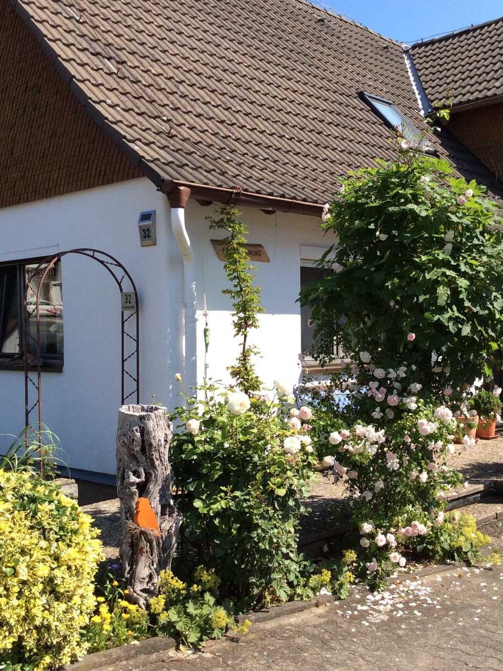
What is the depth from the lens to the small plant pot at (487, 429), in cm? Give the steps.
Edge pixels: (486, 419), (486, 439)
Real size across the view ~ 28.6 cm
Size in the image = 439 - 419 = 20 px
Focal length ~ 750 px
Distance from the camera = focal length * real size / size in the image = 750 * 28.6 / 20 = 1072.5 cm
